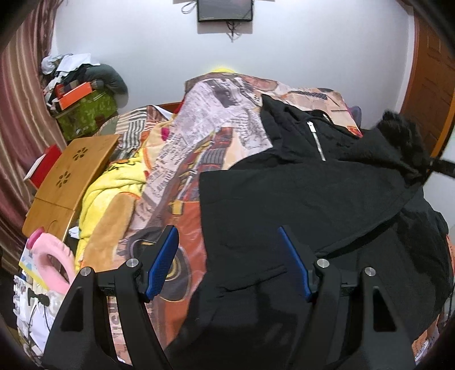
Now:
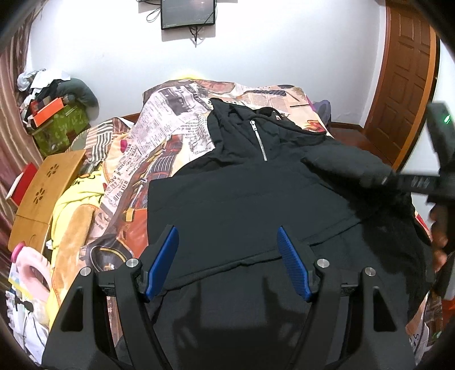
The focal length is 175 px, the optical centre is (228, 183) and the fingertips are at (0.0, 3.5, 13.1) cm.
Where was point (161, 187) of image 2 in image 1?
[215, 180]
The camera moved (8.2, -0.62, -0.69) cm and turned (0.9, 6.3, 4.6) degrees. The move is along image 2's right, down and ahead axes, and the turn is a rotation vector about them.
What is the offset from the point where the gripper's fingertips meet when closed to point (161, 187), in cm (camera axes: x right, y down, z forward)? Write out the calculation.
Match in image 1: (215, 180)
Lens distortion: too large to triangulate
Depth: about 35.3 cm
Right of the camera: about -14.0 cm
Down from the camera: about 0.9 cm
From the fingertips = (right, down, depth) - fingertips = (-14.0, 0.9, 35.3) - (0.0, 3.5, 13.1) = (-14.0, -2.6, 22.2) cm
Between the fingers? no
